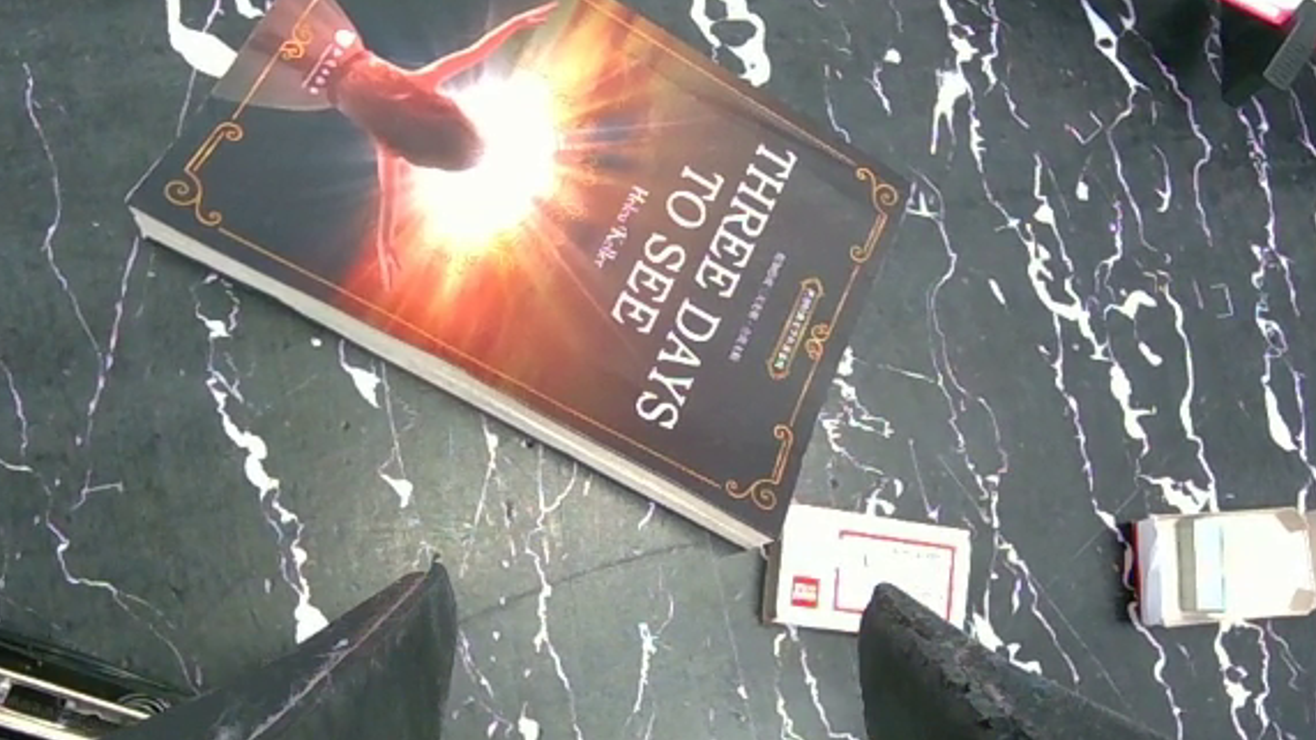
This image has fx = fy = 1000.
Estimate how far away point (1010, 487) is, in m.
0.358
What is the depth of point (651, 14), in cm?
34.4
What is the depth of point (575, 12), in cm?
32.7
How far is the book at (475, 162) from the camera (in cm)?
30.8
